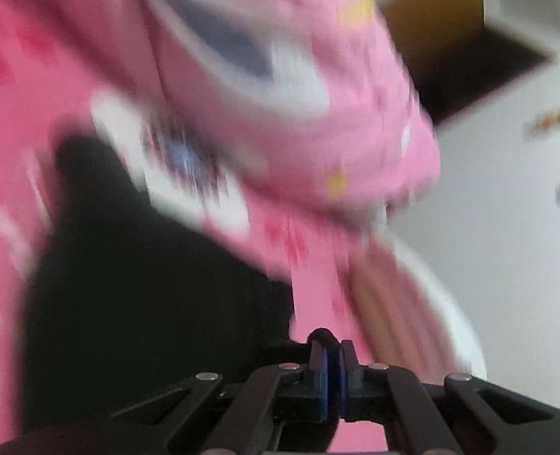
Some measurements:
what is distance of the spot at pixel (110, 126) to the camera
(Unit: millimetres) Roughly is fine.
around 354 mm
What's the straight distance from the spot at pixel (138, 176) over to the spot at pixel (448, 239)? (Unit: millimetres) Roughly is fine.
around 1655 mm
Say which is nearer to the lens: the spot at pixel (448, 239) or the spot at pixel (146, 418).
the spot at pixel (146, 418)
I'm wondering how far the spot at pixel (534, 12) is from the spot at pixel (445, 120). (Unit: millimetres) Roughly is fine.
around 1431 mm
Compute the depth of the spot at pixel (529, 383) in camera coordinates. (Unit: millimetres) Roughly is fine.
around 1126 mm
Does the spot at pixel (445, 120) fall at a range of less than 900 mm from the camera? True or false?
false
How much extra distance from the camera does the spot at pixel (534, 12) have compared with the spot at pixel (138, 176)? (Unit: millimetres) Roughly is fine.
around 1778 mm
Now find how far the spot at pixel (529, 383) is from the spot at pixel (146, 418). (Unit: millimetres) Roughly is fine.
around 1544 mm
